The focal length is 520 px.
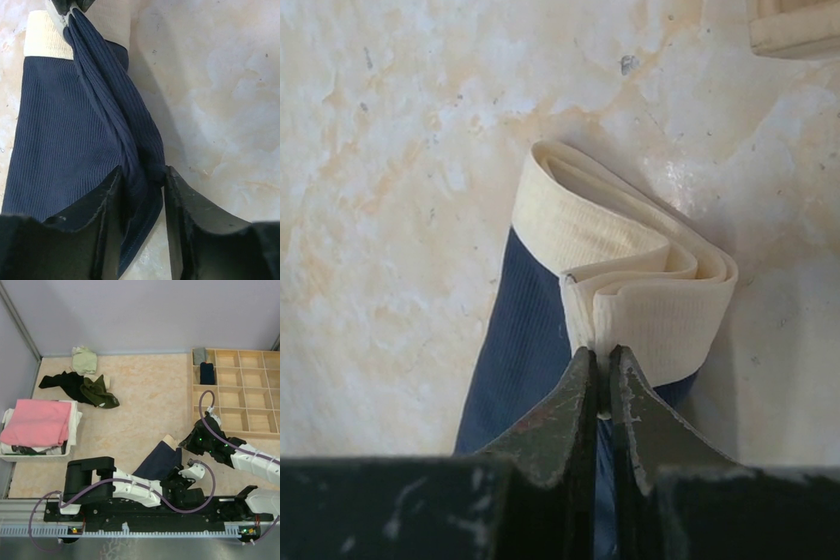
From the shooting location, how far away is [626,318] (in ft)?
0.48

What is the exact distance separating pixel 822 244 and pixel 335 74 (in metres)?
0.26

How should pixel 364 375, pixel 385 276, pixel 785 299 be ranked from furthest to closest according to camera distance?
pixel 364 375 → pixel 385 276 → pixel 785 299

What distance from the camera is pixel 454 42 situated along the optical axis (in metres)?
0.23

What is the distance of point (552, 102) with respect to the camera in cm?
20.1

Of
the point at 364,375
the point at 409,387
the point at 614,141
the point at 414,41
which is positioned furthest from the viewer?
the point at 364,375

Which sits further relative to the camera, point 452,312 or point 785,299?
point 452,312

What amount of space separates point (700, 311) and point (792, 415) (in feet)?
0.18

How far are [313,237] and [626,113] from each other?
27.0cm

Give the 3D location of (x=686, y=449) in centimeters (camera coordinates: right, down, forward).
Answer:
(1.9, 2.6, 7.6)

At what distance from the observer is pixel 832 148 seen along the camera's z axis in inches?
5.48

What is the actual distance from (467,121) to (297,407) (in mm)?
382

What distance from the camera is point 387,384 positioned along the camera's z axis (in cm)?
36.9

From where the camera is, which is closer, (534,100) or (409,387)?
(534,100)

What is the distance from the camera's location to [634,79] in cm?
17.5

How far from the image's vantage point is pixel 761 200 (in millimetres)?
158

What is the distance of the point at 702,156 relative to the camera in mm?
166

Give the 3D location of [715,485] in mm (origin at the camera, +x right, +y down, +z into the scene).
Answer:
(10, 13, 31)

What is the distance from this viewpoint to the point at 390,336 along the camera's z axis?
1.126 feet

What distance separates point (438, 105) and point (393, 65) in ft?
0.12

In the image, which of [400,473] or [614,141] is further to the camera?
[614,141]

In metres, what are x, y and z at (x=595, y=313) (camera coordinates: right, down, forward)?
(0.010, 0.009, 0.145)

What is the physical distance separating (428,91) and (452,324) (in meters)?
0.12
